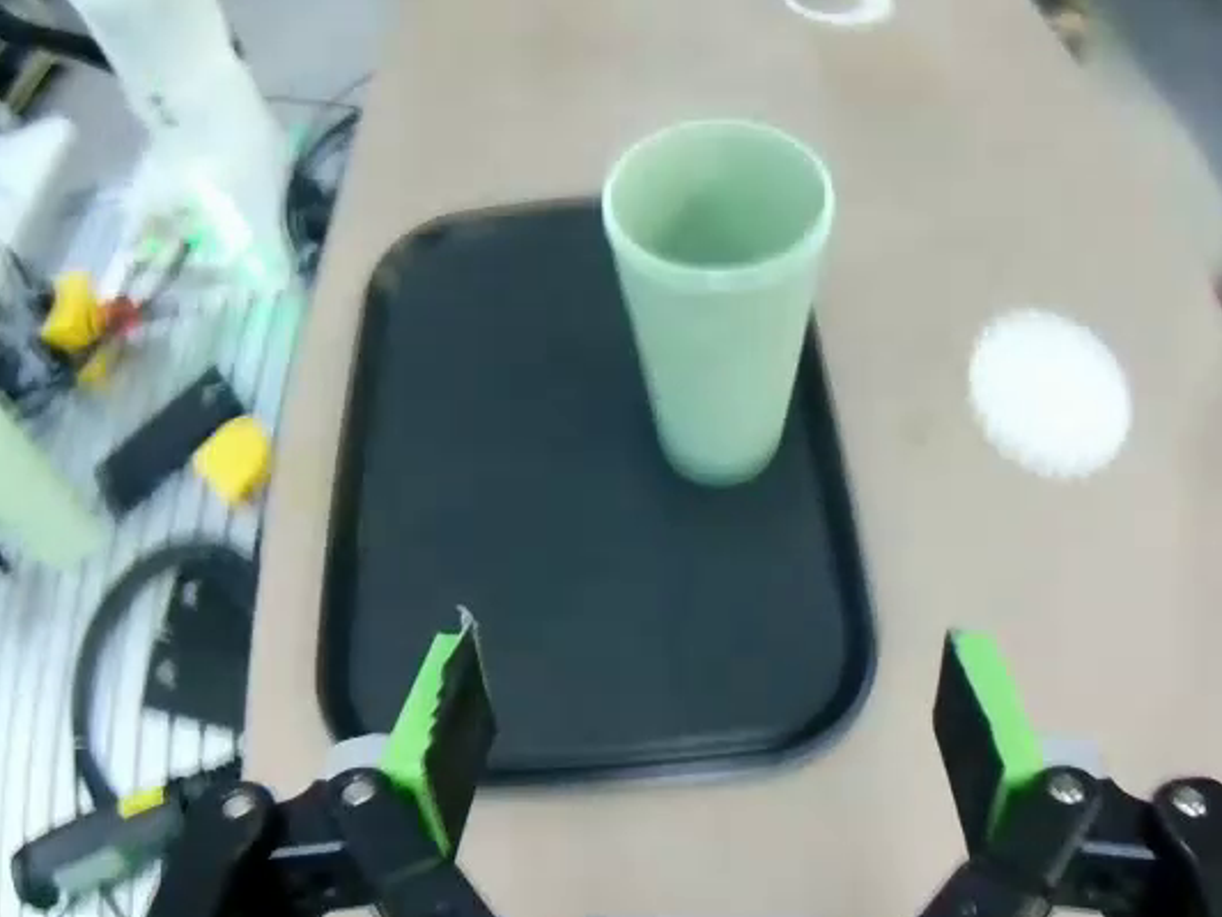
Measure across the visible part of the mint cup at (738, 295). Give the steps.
Real size ≈ 7.2 cm
Edge pixels: (633, 323), (816, 276)
Apparent size = √((816 - 633)² + (323 - 276)²) = 189 px
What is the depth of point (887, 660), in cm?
37.2
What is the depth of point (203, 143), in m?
0.611
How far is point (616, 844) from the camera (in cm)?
33.1
